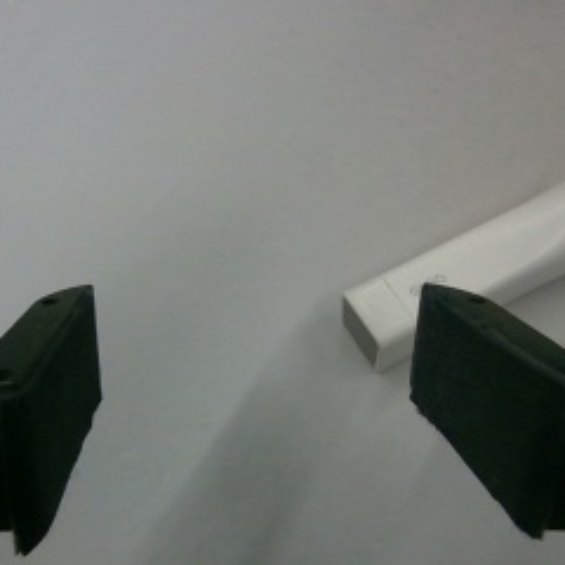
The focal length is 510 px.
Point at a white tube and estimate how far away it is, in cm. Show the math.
Position in the image: (502, 262)
Edges: (486, 221), (523, 295)
Span in pixels = sqrt((523 - 486)^2 + (295 - 221)^2) = 83 px
Physical span ≈ 2.3 cm
Depth = focal length * physical span / span in pixels = 510 * 2.3 / 83 = 14.1 cm
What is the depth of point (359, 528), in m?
0.130
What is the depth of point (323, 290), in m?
0.168
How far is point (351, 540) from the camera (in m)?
0.128
